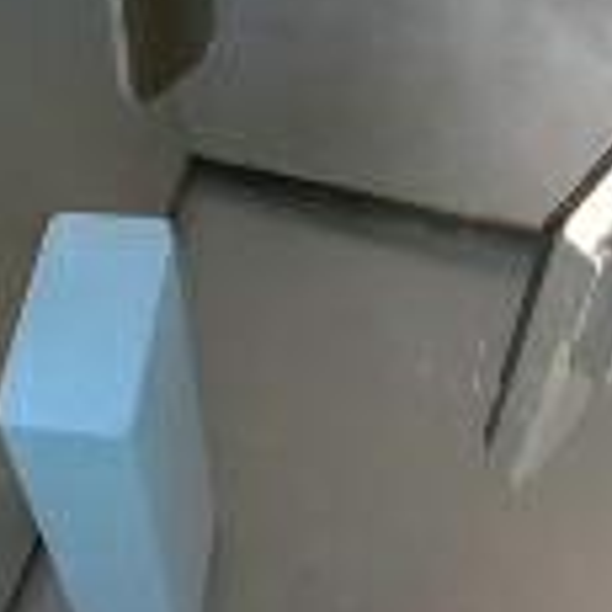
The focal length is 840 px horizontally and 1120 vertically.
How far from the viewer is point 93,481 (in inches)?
7.37

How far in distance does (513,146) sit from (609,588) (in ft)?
0.43

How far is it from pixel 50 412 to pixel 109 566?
0.153 feet

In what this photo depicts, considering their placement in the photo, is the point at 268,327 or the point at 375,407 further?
the point at 268,327

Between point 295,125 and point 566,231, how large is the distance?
24.2cm

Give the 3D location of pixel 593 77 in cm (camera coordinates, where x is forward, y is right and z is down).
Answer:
(32.3, 10.8, -6.4)

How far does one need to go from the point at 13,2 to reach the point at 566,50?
0.21 meters

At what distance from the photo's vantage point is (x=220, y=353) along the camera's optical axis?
1.035ft

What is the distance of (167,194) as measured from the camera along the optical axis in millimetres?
343

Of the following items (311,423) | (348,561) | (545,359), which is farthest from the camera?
(311,423)

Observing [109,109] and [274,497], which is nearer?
[274,497]

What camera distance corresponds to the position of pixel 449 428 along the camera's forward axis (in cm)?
29.6

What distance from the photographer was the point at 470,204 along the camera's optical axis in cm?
33.5

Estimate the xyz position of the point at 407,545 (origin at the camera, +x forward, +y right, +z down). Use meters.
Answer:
(0.273, 0.033, 0.059)

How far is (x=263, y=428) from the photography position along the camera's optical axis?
298mm

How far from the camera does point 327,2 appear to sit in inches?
13.53

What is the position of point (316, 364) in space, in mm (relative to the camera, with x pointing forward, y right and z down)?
(312, 4, 17)

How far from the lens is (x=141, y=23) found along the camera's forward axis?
0.15m

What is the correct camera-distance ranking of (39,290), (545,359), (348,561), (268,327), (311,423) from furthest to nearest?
(268,327) → (311,423) → (348,561) → (39,290) → (545,359)

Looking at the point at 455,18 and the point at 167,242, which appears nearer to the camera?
the point at 167,242

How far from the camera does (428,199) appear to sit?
1.110ft

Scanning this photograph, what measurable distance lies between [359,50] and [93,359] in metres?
0.19

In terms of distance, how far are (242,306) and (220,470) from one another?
0.190 ft
